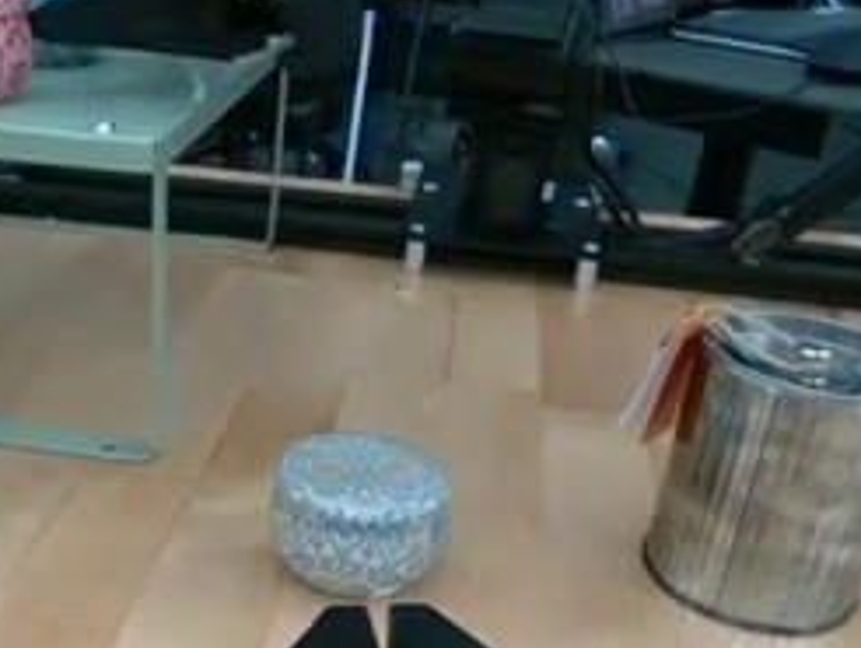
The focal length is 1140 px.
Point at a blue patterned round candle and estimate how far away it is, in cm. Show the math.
Position in the image: (362, 495)
Endpoints: (274, 516), (449, 516)
Span in pixels = 449 − 274 = 175 px
Actual span ≈ 5.9 cm
Depth = focal length × actual span / span in pixels = 1140 × 5.9 / 175 = 38.4 cm
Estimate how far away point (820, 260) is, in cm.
70.5
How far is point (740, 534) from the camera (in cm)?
37.3
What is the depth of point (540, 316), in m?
0.64
